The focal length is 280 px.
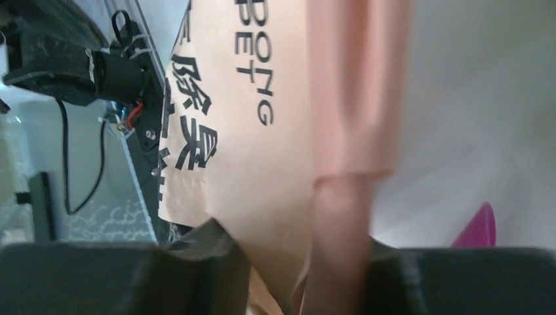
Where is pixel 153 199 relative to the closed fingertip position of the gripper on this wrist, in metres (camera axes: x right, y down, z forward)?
(-0.179, 0.042, 0.253)

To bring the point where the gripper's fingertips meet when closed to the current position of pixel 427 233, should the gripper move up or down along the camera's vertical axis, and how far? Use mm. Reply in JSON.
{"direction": "down", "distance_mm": 45}

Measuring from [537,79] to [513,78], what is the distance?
0.52 inches

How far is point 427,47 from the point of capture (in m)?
0.227

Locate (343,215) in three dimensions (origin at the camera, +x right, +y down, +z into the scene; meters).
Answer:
(0.015, 0.013, 0.065)

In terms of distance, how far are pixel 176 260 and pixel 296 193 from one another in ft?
0.159

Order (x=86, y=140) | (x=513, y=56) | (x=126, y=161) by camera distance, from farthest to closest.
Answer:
(x=86, y=140), (x=126, y=161), (x=513, y=56)

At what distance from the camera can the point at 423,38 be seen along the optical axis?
0.229m

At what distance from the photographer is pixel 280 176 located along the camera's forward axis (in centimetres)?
8.8

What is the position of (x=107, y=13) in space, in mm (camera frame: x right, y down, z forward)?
(-290, -242, 470)

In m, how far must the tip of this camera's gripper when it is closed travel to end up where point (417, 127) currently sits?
0.147

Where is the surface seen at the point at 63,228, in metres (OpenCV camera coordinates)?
(-0.430, 0.139, 0.553)

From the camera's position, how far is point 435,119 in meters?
0.224

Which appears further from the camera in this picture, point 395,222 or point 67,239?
point 67,239

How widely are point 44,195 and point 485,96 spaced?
747mm

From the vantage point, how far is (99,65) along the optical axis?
13.71 inches

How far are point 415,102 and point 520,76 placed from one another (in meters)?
0.069

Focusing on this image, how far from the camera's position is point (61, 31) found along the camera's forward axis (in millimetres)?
156

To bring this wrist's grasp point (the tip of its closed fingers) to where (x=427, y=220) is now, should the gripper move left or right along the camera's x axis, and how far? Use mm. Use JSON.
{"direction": "right", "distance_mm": 120}

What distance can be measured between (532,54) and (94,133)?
23.03 inches

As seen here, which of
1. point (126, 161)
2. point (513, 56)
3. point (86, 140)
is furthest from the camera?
point (86, 140)

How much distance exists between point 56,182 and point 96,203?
16.3 cm

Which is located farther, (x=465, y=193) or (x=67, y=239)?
(x=67, y=239)

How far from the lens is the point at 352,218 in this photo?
0.213 ft

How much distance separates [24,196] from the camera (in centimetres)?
62.5

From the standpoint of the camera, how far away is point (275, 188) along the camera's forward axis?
8.9cm
